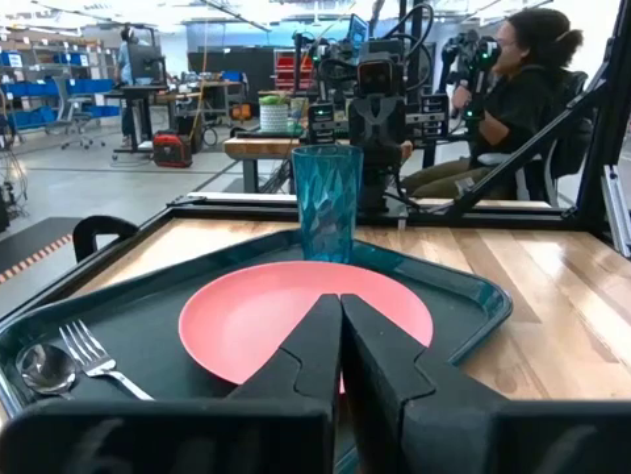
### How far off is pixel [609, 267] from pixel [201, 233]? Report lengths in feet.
About 2.0 feet.

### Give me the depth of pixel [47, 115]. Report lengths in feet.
About 17.0 feet.

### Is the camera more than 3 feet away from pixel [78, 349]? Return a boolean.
False

